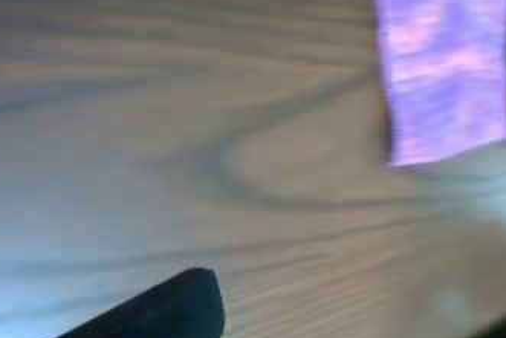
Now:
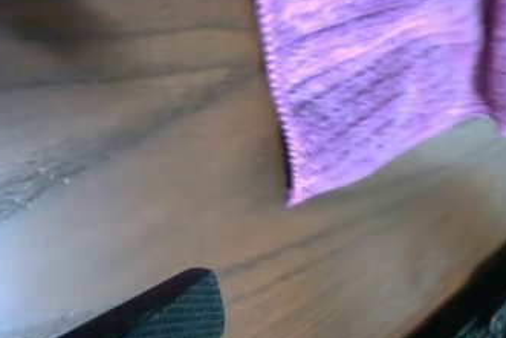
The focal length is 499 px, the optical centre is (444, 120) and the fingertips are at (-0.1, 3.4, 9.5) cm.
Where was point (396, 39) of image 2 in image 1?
[453, 68]
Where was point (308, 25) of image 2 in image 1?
[403, 49]
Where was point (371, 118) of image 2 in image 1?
[440, 115]
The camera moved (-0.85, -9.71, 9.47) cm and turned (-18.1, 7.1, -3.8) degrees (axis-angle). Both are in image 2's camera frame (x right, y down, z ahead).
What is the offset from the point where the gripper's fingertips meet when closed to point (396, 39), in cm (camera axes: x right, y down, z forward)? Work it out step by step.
Match in image 1: (453, 68)
Lens distortion: small
Corrected for the turn = (453, 68) rotated by (18.1, -7.1, 3.8) degrees = (398, -105)
Shift in y = -105 - 39 = -144 px
Pixels from centre = -105 - 120 = -225 px
Depth = (focal length * move down - pixels from centre * move ahead) / shift = (499 * (-9.71) - (-225) * 9.47) / (-144) = (-4845.29 - (-2130.75)) / (-144) = -2714.54 / (-144) = 18.9 cm
Right of the camera = (x - centre x) * depth / focal length = (396 - 444) * 18.9 / 499 = -1.8 cm
Down from the camera = (y - centre y) * depth / focal length = (39 - 120) * 18.9 / 499 = -3.1 cm
Offset = (right, down, depth) - fingertips = (-1.8, -3.1, 18.9) - (-0.1, 3.4, 9.5) = (-1.7, -6.5, 9.4) cm
Between the fingers? no
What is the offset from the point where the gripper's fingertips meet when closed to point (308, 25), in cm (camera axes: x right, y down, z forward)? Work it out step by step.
Match in image 1: (403, 49)
Lens distortion: small
Corrected for the turn = (403, 49) rotated by (18.1, -7.1, 3.8) degrees = (343, -134)
Shift in y = -134 - 25 = -159 px
Pixels from centre = -134 - 120 = -254 px
Depth = (focal length * move down - pixels from centre * move ahead) / shift = (499 * (-9.71) - (-254) * 9.47) / (-159) = (-4845.29 - (-2405.38)) / (-159) = -2439.91 / (-159) = 15.3 cm
Right of the camera = (x - centre x) * depth / focal length = (308 - 444) * 15.3 / 499 = -4.2 cm
Down from the camera = (y - centre y) * depth / focal length = (25 - 120) * 15.3 / 499 = -2.9 cm
Offset = (right, down, depth) - fingertips = (-4.2, -2.9, 15.3) - (-0.1, 3.4, 9.5) = (-4.1, -6.3, 5.8) cm
Between the fingers? no
